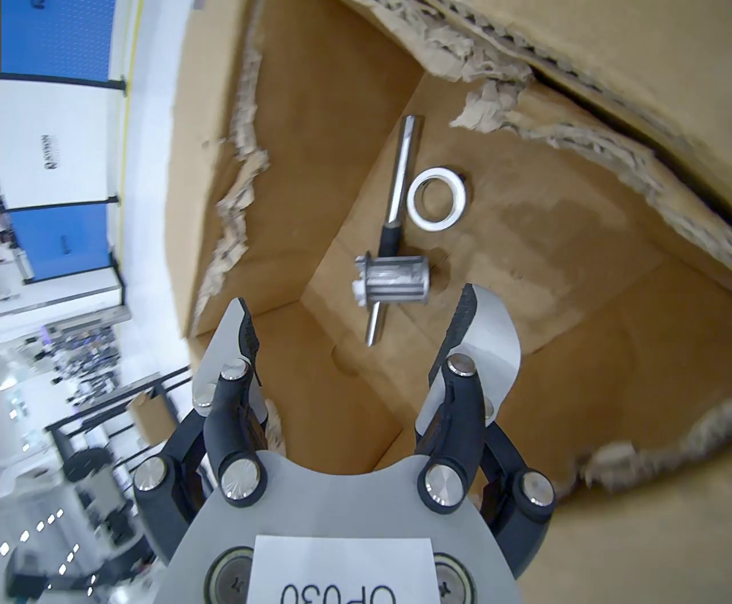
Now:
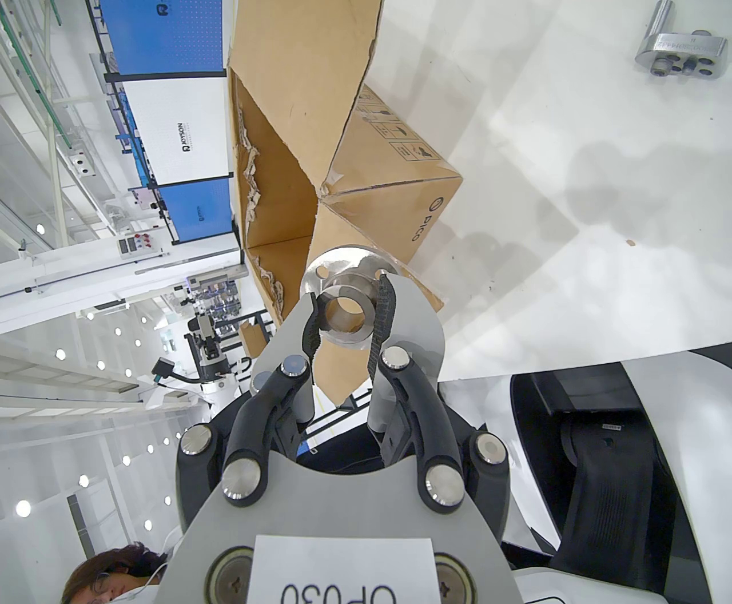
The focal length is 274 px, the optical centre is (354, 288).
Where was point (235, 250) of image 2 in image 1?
[113, 289]
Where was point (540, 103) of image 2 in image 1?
out of view
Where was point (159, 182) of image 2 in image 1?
[9, 205]
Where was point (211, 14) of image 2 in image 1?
[103, 14]
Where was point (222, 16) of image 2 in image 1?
[117, 18]
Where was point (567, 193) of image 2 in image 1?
out of view
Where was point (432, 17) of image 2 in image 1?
out of view
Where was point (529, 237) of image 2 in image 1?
out of view
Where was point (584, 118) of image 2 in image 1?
out of view
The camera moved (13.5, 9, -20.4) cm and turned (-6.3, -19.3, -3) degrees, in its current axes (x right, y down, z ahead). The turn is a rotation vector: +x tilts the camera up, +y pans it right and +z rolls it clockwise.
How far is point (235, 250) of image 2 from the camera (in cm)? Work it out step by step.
Same point in image 1: (113, 289)
Lens distortion: small
Without the rotation = (113, 289) rotated by (6.3, 19.3, 3) degrees = (243, 253)
Shift in x = 243 - 235 = 8 px, too small to triangulate
Depth ≈ 494.2 cm
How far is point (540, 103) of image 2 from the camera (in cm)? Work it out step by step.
Same point in image 1: out of view, so can't triangulate
Depth ≈ 19.2 cm
